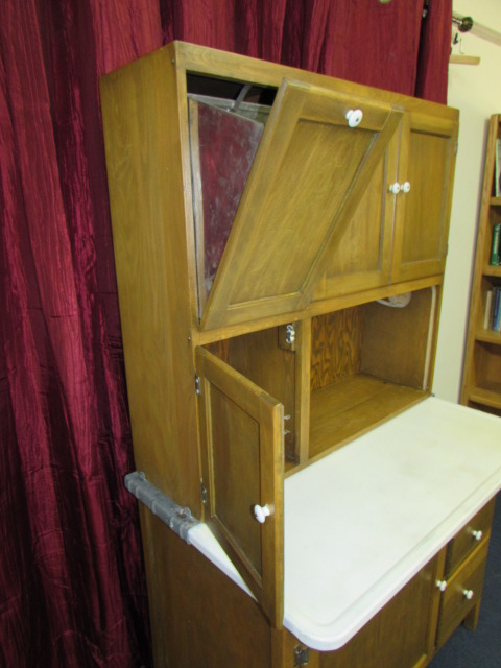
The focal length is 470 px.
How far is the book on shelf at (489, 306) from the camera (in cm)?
251.5
